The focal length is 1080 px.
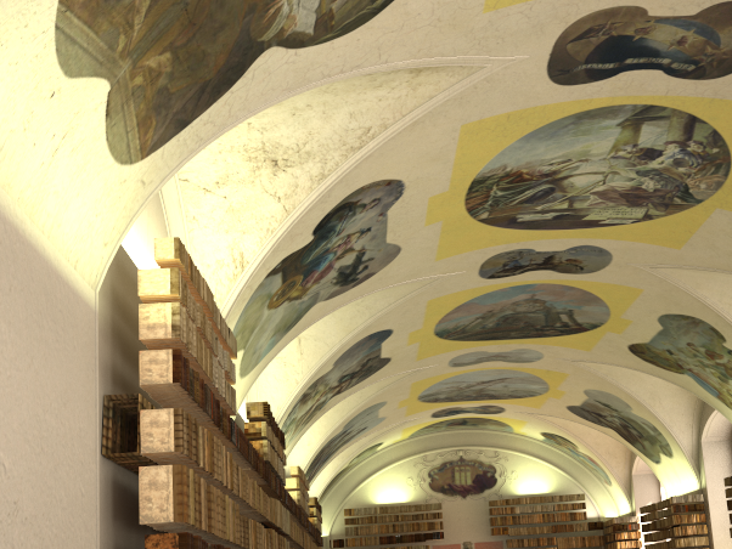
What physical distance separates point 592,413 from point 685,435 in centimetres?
367

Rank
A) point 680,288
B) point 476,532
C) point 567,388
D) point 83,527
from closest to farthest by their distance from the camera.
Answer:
1. point 83,527
2. point 680,288
3. point 567,388
4. point 476,532

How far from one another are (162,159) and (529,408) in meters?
26.1

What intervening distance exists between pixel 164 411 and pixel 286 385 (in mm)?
11808

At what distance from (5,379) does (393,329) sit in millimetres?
15606

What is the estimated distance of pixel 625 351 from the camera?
81.5 ft

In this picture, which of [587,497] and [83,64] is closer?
[83,64]

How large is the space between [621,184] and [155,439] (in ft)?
31.1

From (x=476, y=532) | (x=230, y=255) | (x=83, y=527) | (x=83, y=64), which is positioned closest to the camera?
(x=83, y=64)

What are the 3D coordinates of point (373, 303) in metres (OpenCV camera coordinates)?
(0.15, 0.53, 19.68)

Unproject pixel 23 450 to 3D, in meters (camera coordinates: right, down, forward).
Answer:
(-2.03, 1.05, 6.49)

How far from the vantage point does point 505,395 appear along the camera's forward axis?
32.1m

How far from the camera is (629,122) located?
14.0m

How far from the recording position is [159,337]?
901 cm

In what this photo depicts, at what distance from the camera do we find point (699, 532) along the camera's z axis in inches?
1084

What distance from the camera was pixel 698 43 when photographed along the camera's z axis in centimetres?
1203

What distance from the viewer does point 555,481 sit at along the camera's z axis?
124 ft

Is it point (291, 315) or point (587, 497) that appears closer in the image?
point (291, 315)

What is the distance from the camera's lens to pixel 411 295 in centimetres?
1976

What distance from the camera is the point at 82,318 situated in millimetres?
8121

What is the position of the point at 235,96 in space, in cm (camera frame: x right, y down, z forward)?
(-109, -149, 937)

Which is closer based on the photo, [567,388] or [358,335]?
[358,335]

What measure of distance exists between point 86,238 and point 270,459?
30.1 ft
